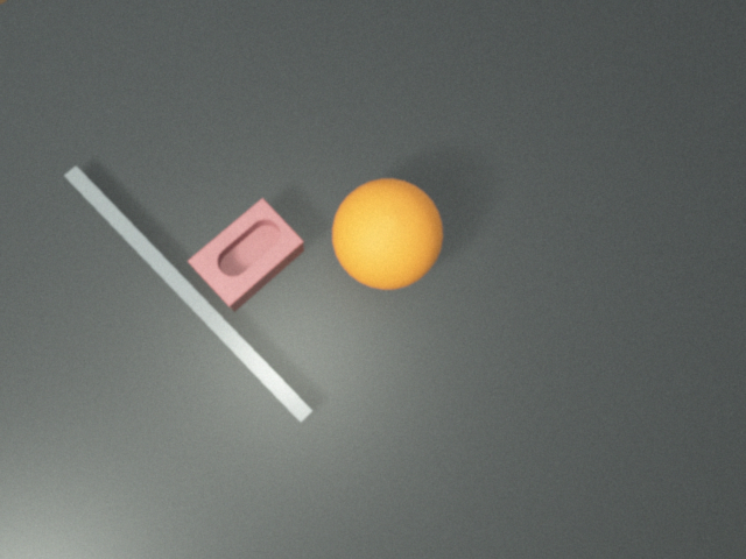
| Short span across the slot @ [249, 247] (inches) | 0.8 |
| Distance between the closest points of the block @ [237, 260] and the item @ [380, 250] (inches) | 0.8 |
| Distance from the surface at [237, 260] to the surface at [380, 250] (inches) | 4.3 |
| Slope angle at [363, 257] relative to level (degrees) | 52 |
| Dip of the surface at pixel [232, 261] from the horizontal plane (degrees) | 0 |
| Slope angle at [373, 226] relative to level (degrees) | 22 |
